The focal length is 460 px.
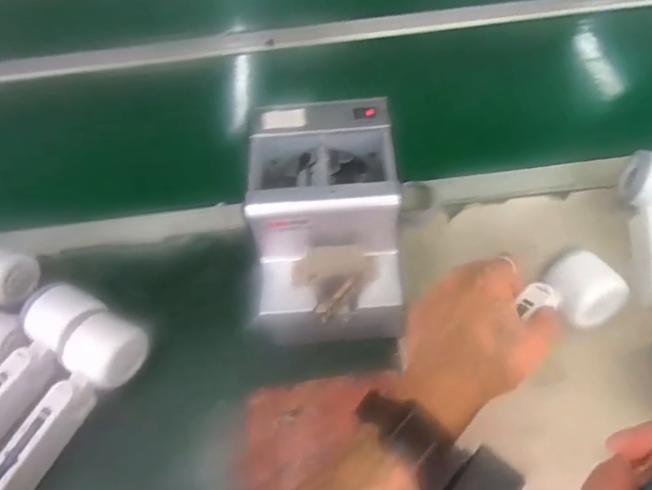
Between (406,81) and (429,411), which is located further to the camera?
(406,81)

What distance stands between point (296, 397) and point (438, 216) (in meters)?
0.25

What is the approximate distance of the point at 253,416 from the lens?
0.38 meters

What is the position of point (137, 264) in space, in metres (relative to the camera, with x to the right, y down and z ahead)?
(-0.194, 0.020, 0.487)

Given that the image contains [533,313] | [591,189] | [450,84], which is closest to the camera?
[533,313]

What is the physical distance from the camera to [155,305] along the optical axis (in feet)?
1.64

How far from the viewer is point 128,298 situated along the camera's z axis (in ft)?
1.60

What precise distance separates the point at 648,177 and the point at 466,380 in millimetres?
329

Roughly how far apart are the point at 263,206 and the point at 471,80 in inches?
25.98

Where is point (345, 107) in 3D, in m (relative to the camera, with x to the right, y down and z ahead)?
(0.018, -0.122, 0.413)

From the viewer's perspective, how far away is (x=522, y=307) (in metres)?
0.38

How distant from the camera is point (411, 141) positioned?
96.2cm

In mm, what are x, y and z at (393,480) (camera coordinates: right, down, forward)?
(40, 140, 272)

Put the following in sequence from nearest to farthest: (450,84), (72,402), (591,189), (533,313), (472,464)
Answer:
(472,464) < (533,313) < (72,402) < (591,189) < (450,84)

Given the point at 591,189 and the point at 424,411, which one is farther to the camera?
the point at 591,189

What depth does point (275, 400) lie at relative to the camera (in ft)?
1.26

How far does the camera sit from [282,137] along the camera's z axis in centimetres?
40.1

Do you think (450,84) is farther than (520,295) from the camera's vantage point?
Yes

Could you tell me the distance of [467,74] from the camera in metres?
0.86

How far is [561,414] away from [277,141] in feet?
1.15

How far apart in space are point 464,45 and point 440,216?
0.48m

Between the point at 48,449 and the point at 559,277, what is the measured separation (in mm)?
457

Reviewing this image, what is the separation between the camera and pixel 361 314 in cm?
39.3
